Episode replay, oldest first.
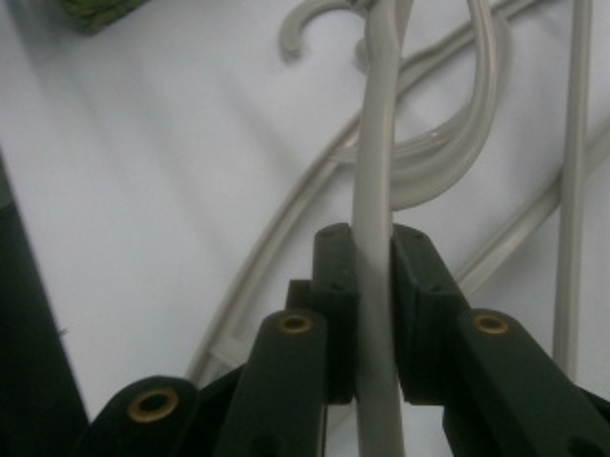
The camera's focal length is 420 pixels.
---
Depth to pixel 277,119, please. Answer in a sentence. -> Pixel 277,119 sits 23.1 centimetres from the camera.
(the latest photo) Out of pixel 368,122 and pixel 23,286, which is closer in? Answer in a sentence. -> Looking at pixel 368,122 and pixel 23,286, the camera sits closer to pixel 368,122.
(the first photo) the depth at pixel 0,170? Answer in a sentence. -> Judging by eye, pixel 0,170 is 124.2 centimetres from the camera.
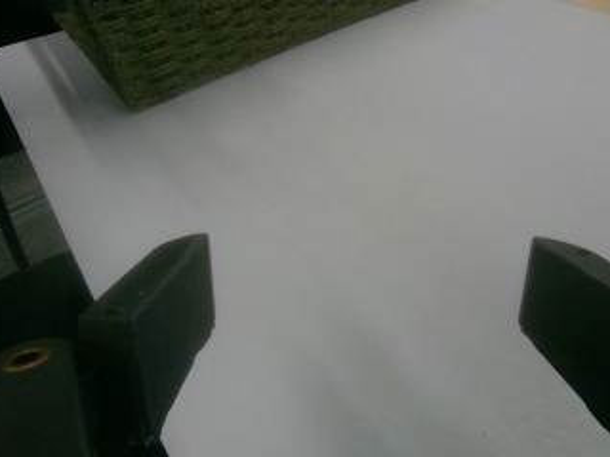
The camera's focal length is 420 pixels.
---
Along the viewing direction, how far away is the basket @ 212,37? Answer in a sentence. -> In this image, the depth of the basket @ 212,37 is roughly 34.9 centimetres.
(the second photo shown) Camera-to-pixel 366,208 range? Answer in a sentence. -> The range from the camera to pixel 366,208 is 25.0 centimetres.
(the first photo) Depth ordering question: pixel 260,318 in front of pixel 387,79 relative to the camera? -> no
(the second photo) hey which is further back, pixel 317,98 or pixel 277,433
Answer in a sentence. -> Comparing pixel 317,98 with pixel 277,433, the object at greater depth is pixel 317,98.
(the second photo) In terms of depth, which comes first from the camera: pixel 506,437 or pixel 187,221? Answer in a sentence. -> Out of pixel 506,437 and pixel 187,221, closest to the camera is pixel 506,437.
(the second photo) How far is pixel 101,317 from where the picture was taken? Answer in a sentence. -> Pixel 101,317 is at a depth of 6.6 centimetres.
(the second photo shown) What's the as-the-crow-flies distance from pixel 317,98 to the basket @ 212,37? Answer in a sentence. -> In the real scene, pixel 317,98 and the basket @ 212,37 are separated by 10.3 centimetres, point to point.
